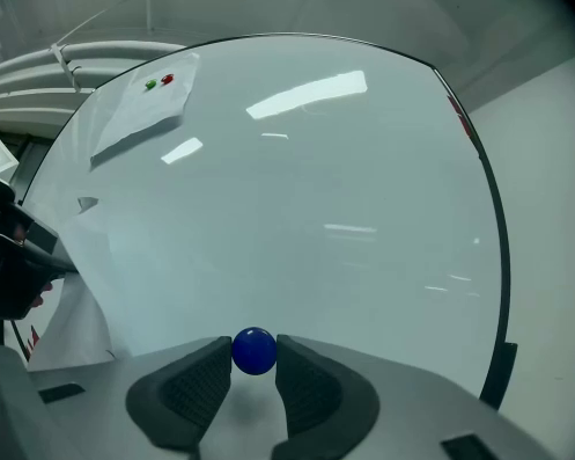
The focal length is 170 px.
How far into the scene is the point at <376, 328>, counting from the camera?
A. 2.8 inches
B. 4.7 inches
B.
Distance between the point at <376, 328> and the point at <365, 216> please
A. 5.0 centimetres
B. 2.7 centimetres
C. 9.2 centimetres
C.
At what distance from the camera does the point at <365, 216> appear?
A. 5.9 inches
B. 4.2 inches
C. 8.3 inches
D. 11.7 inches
A.
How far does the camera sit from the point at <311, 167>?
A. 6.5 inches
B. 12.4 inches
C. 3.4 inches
A.
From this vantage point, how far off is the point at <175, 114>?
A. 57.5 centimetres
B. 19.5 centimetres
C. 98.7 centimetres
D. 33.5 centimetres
B.
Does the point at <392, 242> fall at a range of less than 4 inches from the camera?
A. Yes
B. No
B.
